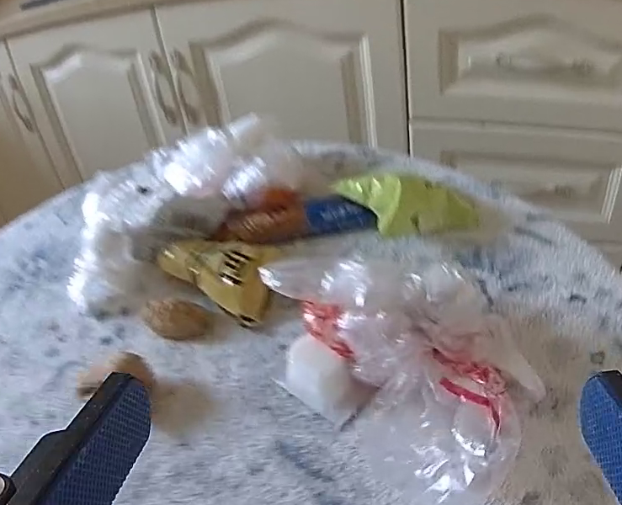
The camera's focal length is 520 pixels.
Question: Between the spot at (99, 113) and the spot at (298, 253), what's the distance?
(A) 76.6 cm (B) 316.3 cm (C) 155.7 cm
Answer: A

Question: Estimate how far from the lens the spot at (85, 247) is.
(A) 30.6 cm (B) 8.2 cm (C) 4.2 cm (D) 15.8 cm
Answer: A

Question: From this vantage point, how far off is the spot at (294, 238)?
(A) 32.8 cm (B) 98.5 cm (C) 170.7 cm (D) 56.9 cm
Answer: A

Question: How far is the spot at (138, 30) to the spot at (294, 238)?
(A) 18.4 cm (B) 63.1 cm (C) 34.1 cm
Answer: B

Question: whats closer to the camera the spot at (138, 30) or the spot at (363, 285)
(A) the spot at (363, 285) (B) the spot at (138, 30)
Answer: A

